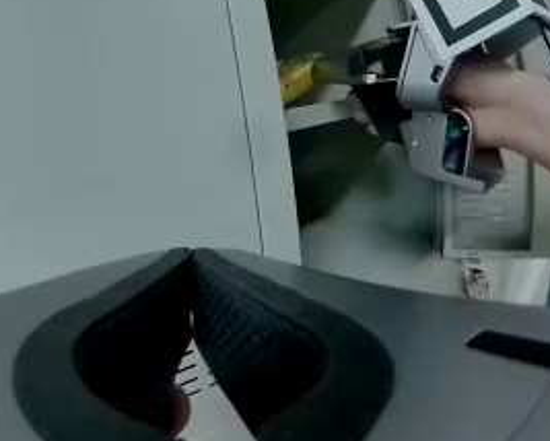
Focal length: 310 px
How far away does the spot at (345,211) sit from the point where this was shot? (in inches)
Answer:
~22.8 in
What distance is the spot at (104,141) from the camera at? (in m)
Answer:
~0.129 m
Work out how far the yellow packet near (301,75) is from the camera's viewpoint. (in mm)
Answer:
~285 mm
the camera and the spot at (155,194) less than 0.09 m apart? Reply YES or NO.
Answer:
NO
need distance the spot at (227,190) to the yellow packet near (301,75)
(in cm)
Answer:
~17.0 cm
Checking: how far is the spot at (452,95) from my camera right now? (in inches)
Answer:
~7.7 in
